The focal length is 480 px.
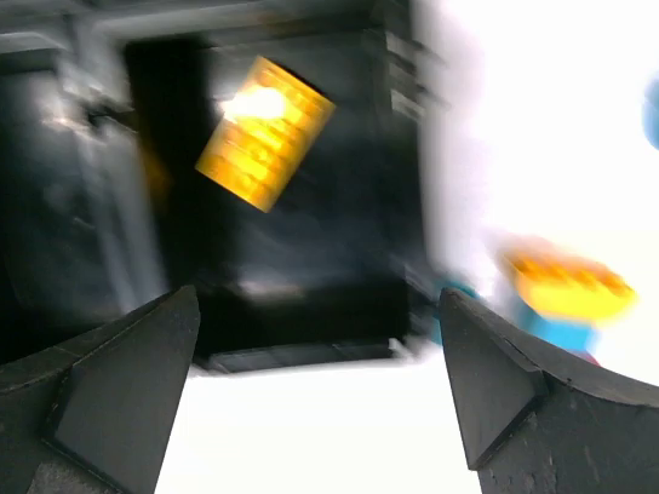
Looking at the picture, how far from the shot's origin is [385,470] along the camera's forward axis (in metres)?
0.315

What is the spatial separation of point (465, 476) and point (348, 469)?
78 millimetres

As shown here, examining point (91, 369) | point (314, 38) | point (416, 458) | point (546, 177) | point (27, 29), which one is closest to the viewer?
point (91, 369)

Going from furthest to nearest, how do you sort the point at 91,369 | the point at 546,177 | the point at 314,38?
the point at 546,177 > the point at 314,38 > the point at 91,369

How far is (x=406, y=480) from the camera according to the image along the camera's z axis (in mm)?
317

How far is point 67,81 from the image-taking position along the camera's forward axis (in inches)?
6.65

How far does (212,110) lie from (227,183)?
0.040 meters

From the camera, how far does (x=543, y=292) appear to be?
9.45 inches

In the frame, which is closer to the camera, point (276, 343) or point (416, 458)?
point (276, 343)

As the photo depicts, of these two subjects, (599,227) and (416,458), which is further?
(416,458)

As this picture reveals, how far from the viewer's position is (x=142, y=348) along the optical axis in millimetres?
109

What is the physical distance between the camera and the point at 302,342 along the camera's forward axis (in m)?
0.244

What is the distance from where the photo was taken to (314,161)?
0.252 meters

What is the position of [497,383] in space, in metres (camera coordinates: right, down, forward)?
(0.034, 0.027, 0.095)

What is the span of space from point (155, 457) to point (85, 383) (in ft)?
0.142

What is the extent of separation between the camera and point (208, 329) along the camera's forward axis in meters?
0.238

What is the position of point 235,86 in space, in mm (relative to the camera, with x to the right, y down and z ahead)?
(-47, -81, 238)

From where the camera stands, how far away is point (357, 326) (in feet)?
0.822

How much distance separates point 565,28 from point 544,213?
0.095m

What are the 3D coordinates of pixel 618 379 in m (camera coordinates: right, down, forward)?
(0.048, 0.022, 0.078)

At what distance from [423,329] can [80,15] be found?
6.87 inches

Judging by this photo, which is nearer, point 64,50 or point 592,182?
point 64,50

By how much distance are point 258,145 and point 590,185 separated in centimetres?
17.8
